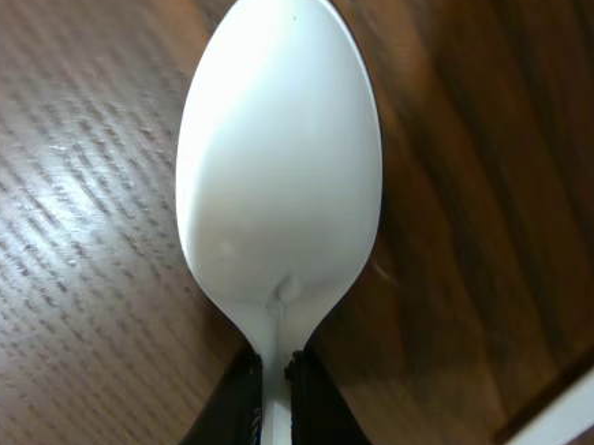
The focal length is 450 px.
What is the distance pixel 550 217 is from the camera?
0.295ft

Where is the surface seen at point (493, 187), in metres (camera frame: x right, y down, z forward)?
(0.037, -0.007, 0.087)

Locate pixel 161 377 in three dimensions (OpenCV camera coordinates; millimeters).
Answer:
(-30, 34, 97)

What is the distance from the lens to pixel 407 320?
0.314ft

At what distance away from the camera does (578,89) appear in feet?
0.268

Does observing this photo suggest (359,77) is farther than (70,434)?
No

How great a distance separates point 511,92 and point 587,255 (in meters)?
0.039

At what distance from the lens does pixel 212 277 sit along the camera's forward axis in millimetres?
87

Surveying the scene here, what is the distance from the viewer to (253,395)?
72mm

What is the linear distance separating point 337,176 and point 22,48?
59 millimetres

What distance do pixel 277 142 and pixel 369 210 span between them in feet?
0.071

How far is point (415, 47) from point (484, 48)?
1.2 centimetres

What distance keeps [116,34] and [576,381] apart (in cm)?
12.0

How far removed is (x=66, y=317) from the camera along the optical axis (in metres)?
0.090

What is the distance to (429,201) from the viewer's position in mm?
87

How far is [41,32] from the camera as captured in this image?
0.235ft

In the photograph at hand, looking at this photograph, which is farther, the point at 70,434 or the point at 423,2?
the point at 70,434

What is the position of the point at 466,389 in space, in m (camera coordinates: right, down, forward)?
(0.038, 0.038, 0.103)

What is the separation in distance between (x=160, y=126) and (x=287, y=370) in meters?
0.056

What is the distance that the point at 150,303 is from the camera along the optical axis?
0.090 m
